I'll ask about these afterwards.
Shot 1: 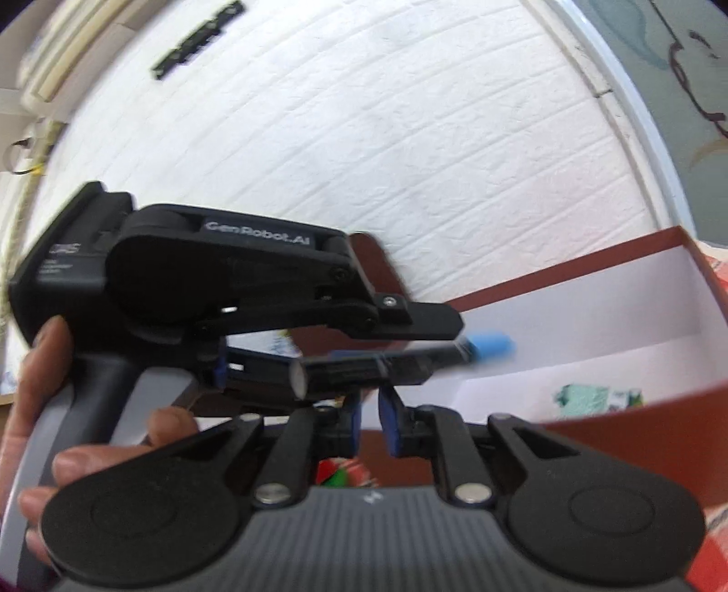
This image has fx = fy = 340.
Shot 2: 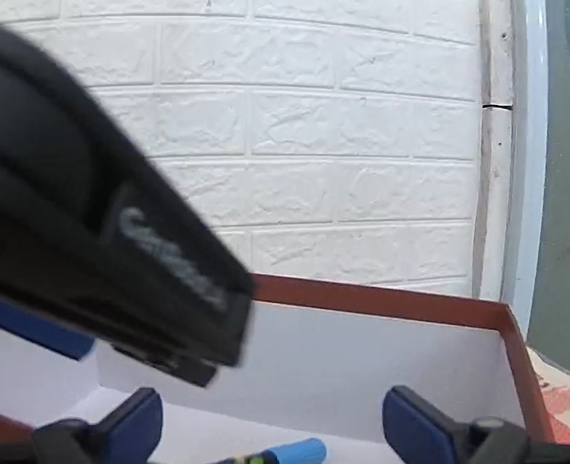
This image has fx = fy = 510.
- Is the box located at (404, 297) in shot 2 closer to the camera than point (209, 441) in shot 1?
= nope
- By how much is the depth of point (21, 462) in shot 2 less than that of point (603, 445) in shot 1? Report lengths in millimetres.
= 42
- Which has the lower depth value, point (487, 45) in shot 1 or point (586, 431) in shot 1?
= point (586, 431) in shot 1
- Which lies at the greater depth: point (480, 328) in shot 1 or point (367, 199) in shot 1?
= point (367, 199) in shot 1
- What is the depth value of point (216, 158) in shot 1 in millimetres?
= 521
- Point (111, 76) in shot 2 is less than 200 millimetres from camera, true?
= nope
